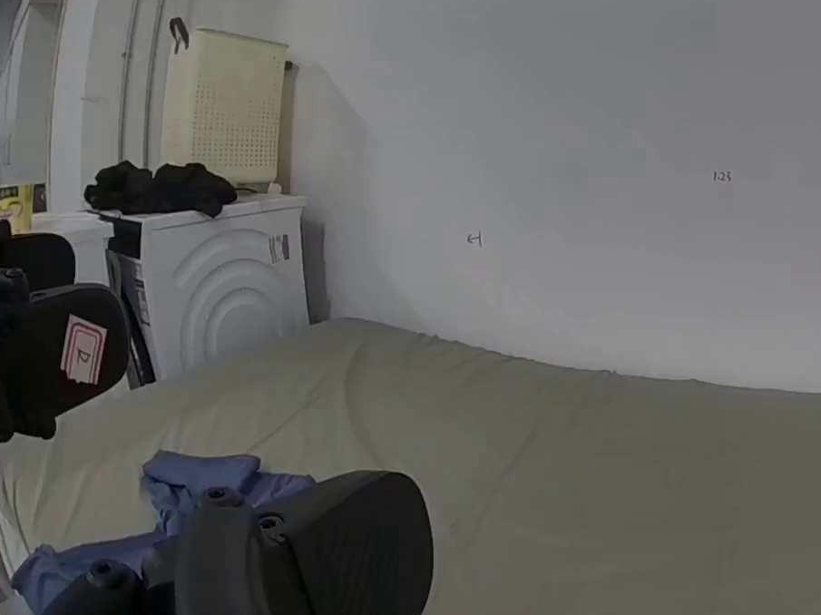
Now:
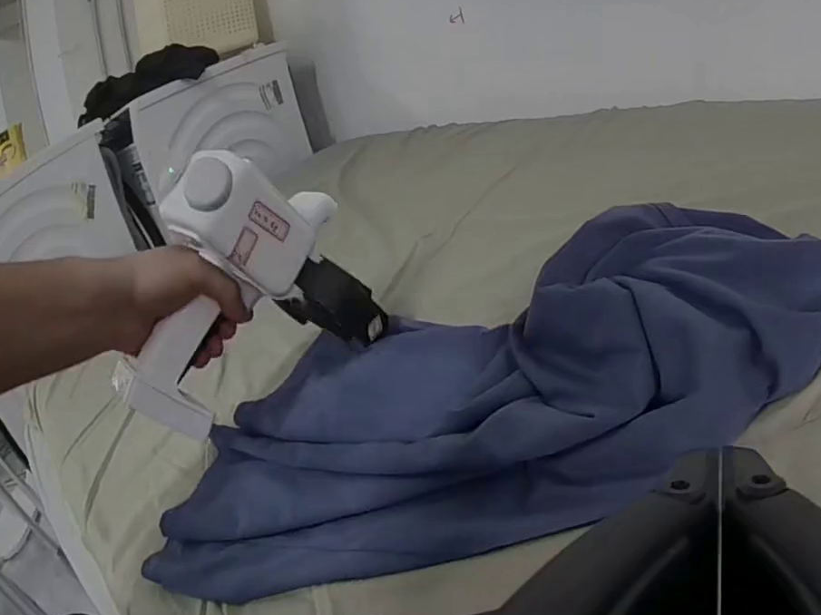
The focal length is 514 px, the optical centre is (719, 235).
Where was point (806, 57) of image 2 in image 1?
[798, 352]
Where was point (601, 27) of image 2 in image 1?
[612, 290]
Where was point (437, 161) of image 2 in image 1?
[445, 405]
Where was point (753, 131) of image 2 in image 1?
[746, 443]
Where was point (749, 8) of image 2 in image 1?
[753, 301]
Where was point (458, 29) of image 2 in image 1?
[474, 250]
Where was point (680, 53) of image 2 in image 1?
[682, 330]
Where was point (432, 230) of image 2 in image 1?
[455, 517]
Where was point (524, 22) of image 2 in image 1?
[539, 265]
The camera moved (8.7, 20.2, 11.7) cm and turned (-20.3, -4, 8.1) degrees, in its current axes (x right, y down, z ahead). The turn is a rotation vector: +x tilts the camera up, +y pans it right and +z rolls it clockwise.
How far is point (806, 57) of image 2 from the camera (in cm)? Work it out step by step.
Match in image 1: (798, 352)
Lens distortion: too large to triangulate
Depth ≈ 106.0 cm
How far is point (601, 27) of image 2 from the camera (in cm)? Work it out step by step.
Match in image 1: (612, 290)
Lens distortion: too large to triangulate
Depth ≈ 109.6 cm
